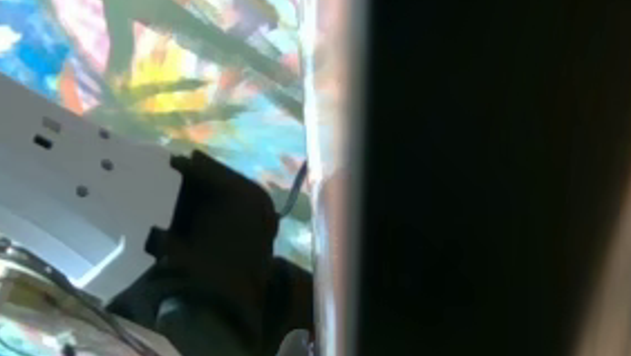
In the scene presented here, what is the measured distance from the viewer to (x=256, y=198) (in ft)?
1.235

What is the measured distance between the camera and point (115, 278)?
33.5cm

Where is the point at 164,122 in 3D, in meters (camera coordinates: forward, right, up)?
(1.324, -0.274, 0.104)

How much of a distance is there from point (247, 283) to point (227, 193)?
1.77 inches

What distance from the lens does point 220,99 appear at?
1236 millimetres

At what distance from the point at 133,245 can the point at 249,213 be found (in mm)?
66

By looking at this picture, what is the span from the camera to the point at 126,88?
1.262m

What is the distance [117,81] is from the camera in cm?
125.3

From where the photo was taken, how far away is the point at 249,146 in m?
1.335

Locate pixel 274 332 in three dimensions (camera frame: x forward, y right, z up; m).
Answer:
(0.381, -0.021, -0.078)

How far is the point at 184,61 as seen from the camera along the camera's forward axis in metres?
1.169

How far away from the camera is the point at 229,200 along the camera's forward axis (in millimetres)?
366

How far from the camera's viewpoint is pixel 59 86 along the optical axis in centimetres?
130.0

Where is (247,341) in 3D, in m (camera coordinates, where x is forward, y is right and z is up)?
(0.365, -0.033, -0.079)
